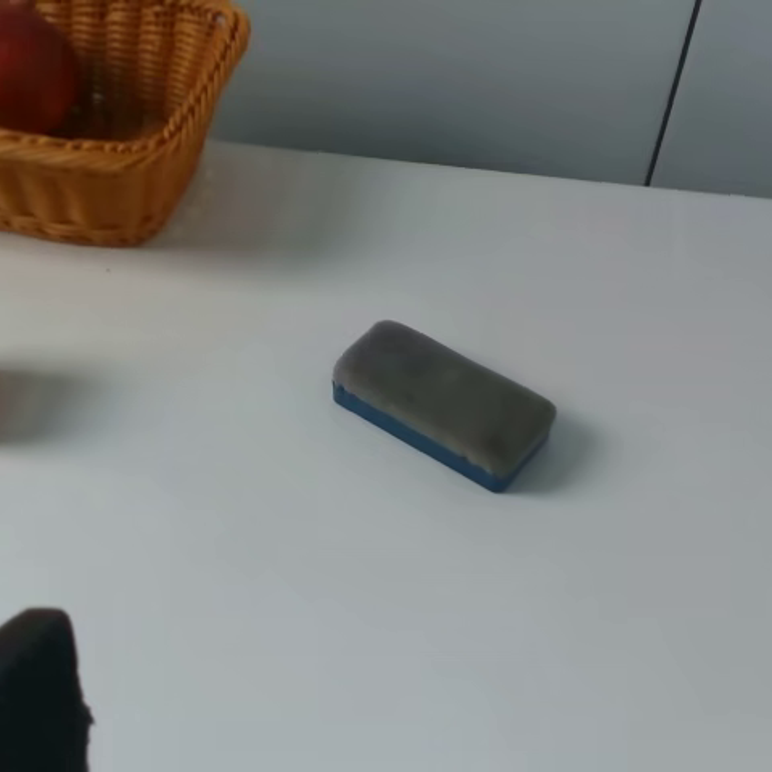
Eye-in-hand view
whats the distance gripper tips -> the grey-and-blue eraser
Round it.

0.36 metres

